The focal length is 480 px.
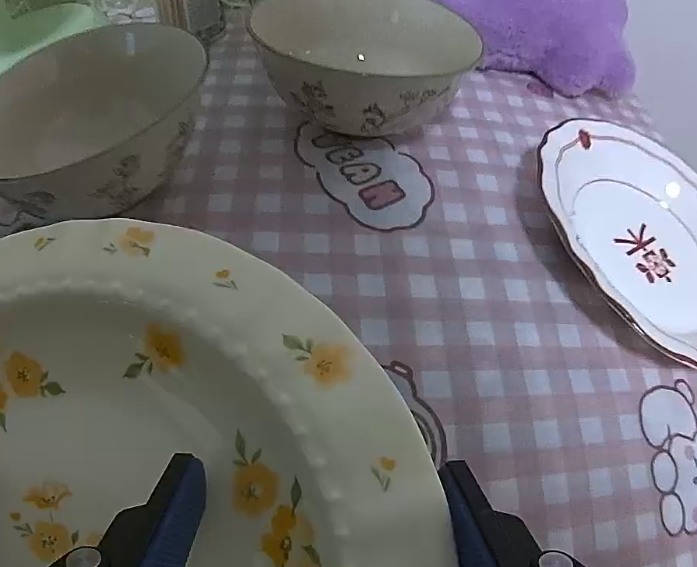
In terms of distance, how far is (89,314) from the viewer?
0.120 meters

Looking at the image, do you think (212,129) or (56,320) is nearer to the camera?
(56,320)

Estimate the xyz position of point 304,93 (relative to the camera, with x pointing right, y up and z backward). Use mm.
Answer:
(-20, 93, -220)

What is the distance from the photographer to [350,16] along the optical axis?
26.7 cm

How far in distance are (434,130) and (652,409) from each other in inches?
8.04

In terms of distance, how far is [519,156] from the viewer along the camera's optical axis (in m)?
0.286

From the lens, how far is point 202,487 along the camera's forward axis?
10.7 centimetres

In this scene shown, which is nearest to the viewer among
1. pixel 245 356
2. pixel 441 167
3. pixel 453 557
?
pixel 453 557

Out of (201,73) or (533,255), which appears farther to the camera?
(533,255)

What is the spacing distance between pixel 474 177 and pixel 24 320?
236 millimetres

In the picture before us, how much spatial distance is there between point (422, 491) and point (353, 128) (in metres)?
0.190

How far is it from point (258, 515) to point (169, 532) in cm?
3.0

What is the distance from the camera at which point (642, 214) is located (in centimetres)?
26.8

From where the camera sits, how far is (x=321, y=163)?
0.260m

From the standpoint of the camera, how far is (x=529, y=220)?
25.4 cm

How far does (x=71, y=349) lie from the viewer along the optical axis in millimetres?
122

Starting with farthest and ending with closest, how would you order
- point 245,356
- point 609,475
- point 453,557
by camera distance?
point 609,475 → point 245,356 → point 453,557

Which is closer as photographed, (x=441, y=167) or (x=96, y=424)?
(x=96, y=424)

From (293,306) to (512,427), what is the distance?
12.0cm

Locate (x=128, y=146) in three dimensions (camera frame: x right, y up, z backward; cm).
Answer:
(-8.1, 5.4, -16.2)

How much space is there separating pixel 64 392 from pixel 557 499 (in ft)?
0.616

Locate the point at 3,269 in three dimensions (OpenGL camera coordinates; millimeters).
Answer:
(-105, 8, -120)

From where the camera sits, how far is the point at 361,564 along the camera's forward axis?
0.086m
